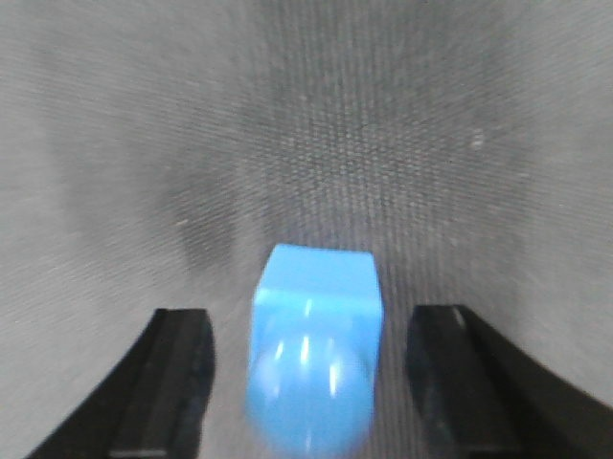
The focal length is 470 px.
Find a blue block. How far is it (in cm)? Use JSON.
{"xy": [318, 308], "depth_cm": 10.5}
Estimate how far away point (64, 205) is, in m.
0.152
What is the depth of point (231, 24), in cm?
13.2
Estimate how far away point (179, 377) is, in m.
0.095
